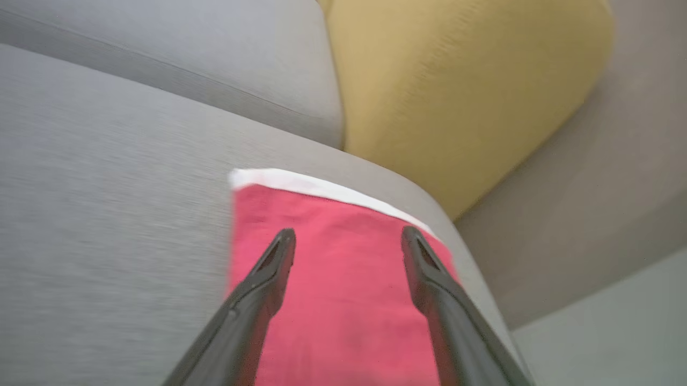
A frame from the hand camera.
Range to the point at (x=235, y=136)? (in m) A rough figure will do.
Roughly 0.26 meters from the viewpoint.

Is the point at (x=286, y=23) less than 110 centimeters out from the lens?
Yes.

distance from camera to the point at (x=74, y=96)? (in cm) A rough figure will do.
The camera is 20 centimeters from the point at (x=74, y=96).

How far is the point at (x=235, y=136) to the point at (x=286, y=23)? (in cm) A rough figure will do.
60 centimeters

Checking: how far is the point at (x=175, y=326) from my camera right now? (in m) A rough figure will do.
Approximately 0.13 meters.

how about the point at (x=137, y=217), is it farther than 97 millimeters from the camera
Yes.

